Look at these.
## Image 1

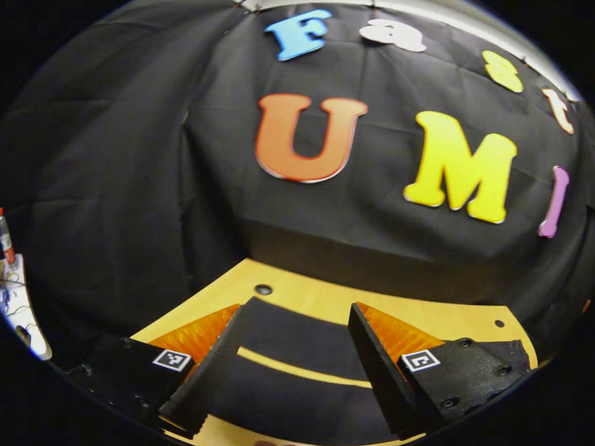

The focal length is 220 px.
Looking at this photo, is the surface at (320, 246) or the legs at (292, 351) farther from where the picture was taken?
the surface at (320, 246)
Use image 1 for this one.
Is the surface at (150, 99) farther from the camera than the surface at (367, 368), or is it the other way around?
the surface at (150, 99)
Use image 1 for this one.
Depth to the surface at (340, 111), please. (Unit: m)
0.489 m
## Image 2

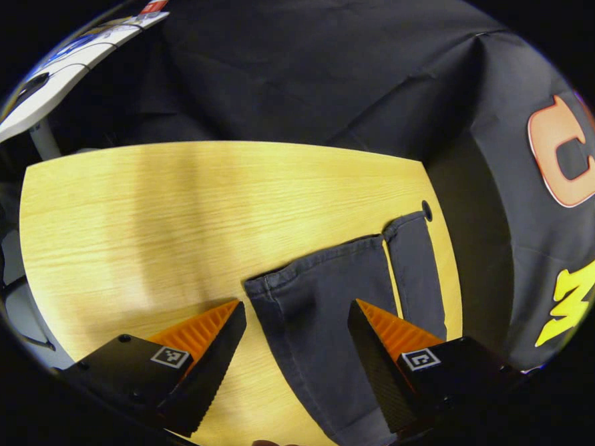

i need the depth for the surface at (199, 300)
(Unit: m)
0.132 m
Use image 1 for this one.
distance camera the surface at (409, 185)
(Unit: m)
0.492 m
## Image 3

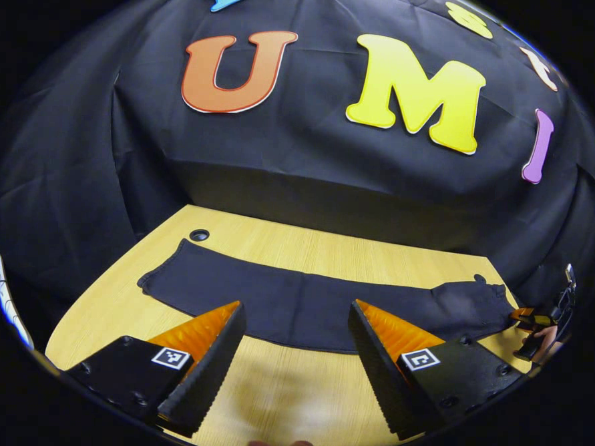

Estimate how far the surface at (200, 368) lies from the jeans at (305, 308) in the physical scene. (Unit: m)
0.337 m
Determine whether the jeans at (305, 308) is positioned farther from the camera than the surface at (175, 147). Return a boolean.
false
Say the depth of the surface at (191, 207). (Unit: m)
0.665 m
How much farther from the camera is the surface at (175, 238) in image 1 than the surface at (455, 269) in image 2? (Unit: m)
0.181 m
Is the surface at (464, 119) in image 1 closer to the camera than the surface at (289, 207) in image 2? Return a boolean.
false
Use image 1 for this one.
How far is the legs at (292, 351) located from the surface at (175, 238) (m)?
0.587 m
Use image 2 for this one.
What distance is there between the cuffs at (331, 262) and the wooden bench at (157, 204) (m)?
0.167 m
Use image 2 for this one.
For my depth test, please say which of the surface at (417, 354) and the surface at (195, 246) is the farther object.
the surface at (195, 246)
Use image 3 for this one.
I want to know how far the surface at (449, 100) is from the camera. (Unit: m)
0.301 m
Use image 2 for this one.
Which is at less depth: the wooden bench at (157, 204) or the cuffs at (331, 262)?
the wooden bench
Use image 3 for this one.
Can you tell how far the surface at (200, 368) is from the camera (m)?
0.063 m
